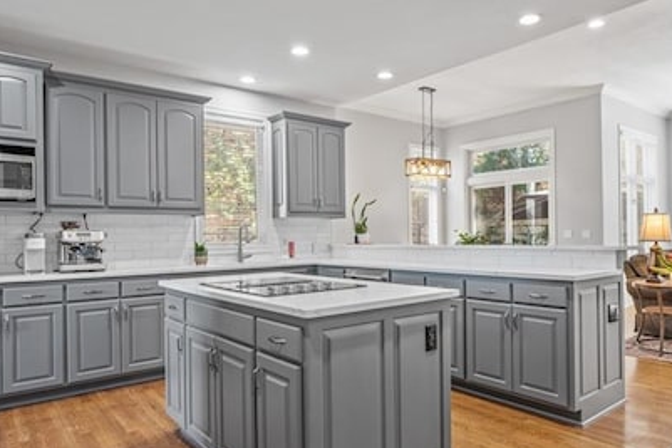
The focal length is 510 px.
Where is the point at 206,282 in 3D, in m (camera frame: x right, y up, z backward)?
(-0.77, -0.35, -3.13)

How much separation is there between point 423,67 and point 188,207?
2613 mm

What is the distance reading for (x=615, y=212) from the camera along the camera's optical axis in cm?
656

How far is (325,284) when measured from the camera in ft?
9.26

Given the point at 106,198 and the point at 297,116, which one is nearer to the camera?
the point at 106,198

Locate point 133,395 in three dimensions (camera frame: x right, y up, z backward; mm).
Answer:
(-1568, -1334, -4085)

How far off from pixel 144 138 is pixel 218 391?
2.89 m

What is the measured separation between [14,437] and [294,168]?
11.2 feet

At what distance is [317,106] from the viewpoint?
6.43 metres

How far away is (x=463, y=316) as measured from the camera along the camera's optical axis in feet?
11.9

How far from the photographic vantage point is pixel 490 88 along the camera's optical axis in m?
6.57

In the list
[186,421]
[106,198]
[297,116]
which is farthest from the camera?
[297,116]

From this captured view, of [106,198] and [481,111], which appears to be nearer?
[106,198]

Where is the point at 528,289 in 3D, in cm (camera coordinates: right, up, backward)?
(125, -42, -324)

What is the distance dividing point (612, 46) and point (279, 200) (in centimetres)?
382

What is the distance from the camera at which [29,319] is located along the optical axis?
387 centimetres

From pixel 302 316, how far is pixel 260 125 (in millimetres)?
4227

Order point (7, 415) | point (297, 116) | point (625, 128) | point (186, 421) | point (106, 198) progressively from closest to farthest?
point (186, 421), point (7, 415), point (106, 198), point (297, 116), point (625, 128)

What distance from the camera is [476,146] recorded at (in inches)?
319

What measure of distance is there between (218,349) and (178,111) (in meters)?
3.03

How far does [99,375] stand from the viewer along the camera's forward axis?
4115mm

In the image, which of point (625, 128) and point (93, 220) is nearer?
point (93, 220)

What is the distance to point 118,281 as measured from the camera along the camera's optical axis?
4252mm
